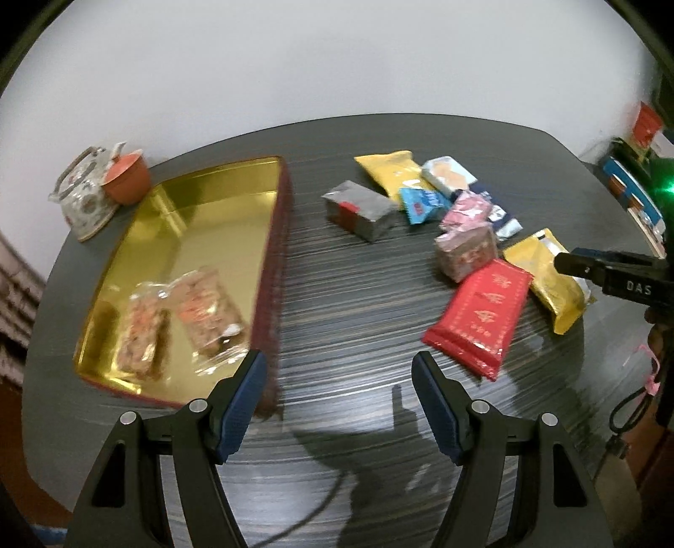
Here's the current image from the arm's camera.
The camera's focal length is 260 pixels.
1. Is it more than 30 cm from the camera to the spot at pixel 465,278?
no
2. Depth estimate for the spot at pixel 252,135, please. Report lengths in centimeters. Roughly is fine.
around 39 cm
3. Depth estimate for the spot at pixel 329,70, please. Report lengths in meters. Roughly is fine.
around 0.32 m
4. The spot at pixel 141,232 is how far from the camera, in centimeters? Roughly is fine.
around 22 cm
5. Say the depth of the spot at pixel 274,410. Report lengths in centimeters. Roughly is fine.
around 16 cm
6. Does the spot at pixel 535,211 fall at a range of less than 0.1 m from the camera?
no
